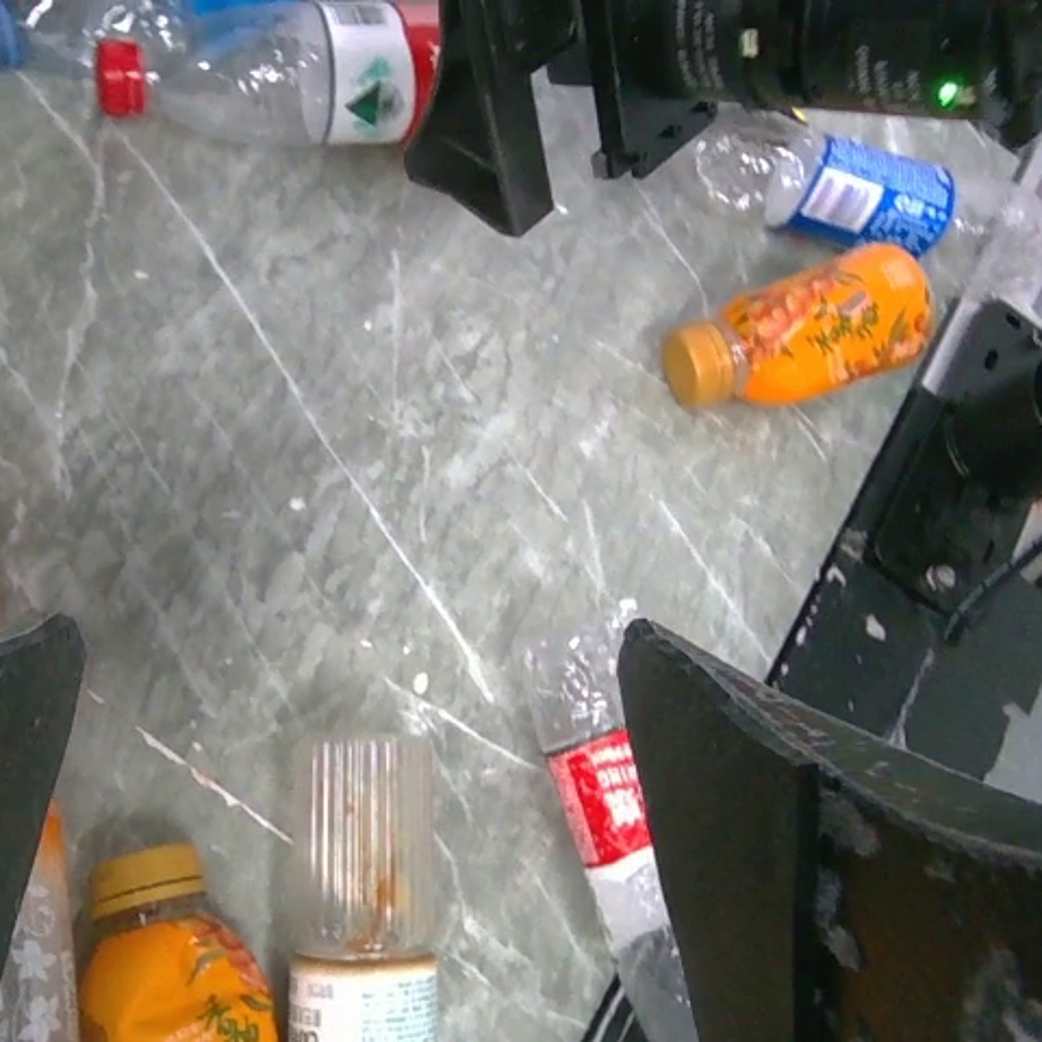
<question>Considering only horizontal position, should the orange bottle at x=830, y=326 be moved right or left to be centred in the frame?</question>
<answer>Left.</answer>
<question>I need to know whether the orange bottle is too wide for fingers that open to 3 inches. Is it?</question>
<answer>No.</answer>
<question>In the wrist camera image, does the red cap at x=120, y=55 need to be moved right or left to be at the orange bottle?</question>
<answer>Right.</answer>
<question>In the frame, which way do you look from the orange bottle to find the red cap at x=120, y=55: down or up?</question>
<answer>Up.</answer>
